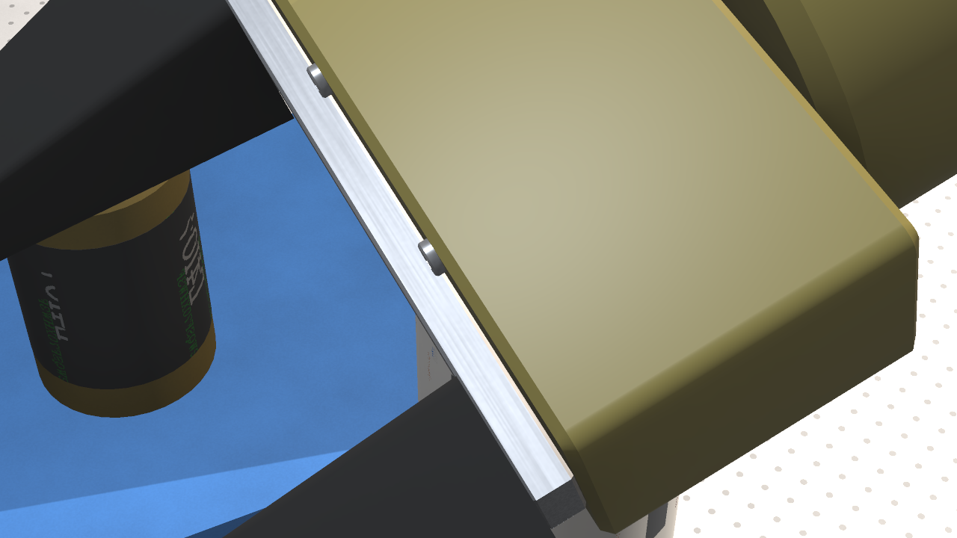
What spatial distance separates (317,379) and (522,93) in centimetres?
38.5

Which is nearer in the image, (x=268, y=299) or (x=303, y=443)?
(x=303, y=443)

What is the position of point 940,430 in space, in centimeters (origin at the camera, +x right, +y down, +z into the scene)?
(16.4, 5.7, 58.2)

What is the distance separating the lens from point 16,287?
553 mm

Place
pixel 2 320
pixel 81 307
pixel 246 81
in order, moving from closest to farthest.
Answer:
pixel 246 81, pixel 81 307, pixel 2 320

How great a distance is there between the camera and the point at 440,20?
0.222 m

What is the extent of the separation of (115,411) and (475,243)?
392 millimetres

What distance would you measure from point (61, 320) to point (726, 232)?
38.4 centimetres

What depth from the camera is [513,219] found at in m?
0.205

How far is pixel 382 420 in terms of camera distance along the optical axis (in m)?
0.574

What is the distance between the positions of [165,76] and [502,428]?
0.246 feet

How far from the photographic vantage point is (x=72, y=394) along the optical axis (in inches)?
22.45

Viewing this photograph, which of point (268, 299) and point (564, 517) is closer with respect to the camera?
point (564, 517)

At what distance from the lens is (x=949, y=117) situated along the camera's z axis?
209 mm

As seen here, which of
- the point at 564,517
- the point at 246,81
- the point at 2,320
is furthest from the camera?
the point at 2,320

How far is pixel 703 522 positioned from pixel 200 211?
9.36 inches

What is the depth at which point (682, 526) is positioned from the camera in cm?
55.1

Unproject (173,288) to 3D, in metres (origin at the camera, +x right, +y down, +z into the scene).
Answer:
(-0.102, 0.007, 0.548)

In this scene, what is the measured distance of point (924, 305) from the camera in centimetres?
62.6

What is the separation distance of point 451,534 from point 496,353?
0.028 metres

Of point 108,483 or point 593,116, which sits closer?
point 593,116

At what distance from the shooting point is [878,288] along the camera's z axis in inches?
7.73

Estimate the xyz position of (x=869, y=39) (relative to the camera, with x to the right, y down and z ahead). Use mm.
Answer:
(47, -28, 199)
